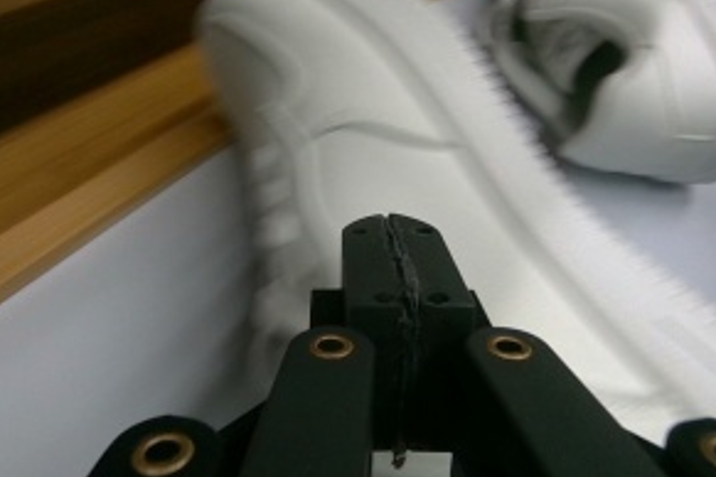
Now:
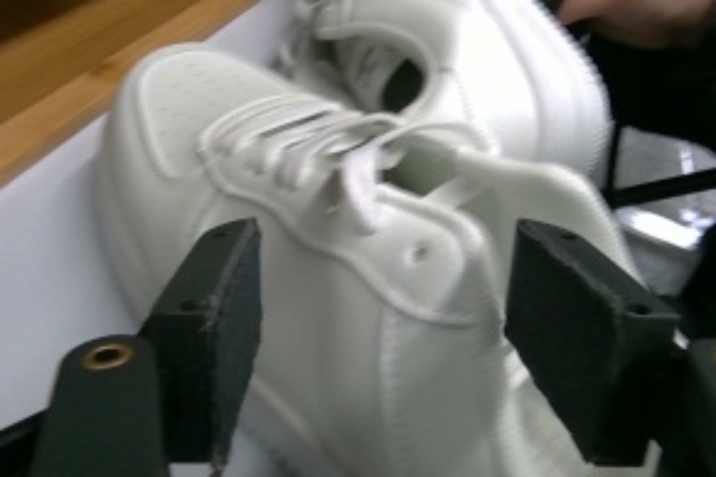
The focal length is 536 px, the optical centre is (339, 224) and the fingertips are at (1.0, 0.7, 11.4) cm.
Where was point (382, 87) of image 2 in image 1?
[577, 65]
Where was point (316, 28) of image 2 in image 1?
[522, 11]
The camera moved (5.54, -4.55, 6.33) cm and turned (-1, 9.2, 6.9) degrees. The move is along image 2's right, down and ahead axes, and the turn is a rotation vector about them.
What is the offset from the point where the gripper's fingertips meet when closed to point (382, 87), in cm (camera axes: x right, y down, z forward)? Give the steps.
In image 1: (577, 65)
Lens distortion: small
With the camera's turn undone = (577, 65) rotated by (1, -9.2, -6.9) degrees = (461, 42)
Disparity in x = 461 - 382 = 79 px
Pixels from centre = 461 - 339 = 122 px
Depth = (focal length · move right - pixels from centre · move ahead) / disparity = (536 · 5.54 - 122 · 6.33) / 79 = (2969.44 - 772.26) / 79 = 2197.18 / 79 = 27.8 cm
Right of the camera = (x - centre x) · depth / focal length = (382 - 339) · 27.8 / 536 = 2.2 cm
Down from the camera = (y - centre y) · depth / focal length = (87 - 224) · 27.8 / 536 = -7.1 cm
From the fingertips = (right, down, depth) - fingertips = (2.2, -7.1, 27.8) - (1.0, 0.7, 11.4) = (1.2, -7.8, 16.4) cm
Between the fingers? no
